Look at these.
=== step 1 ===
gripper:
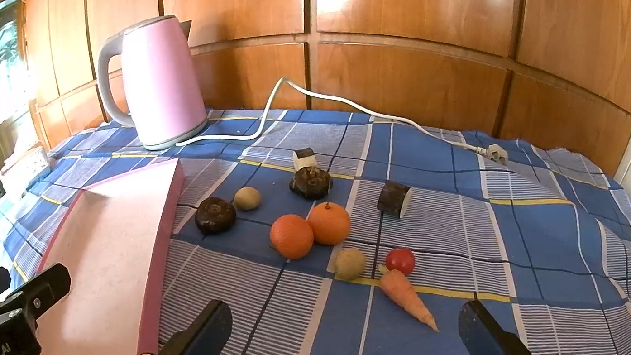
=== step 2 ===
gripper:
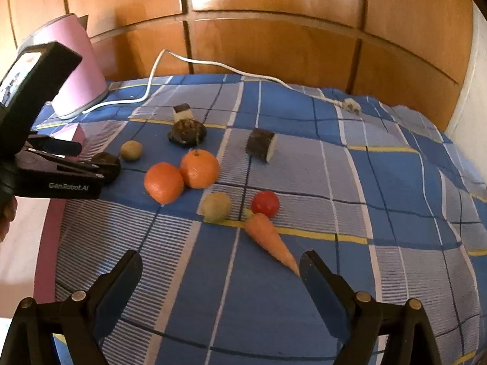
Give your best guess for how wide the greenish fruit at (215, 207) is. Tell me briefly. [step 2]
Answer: I'd say 1 in.
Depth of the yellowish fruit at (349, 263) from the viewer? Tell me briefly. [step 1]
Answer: The camera is 9 in from the yellowish fruit at (349, 263).
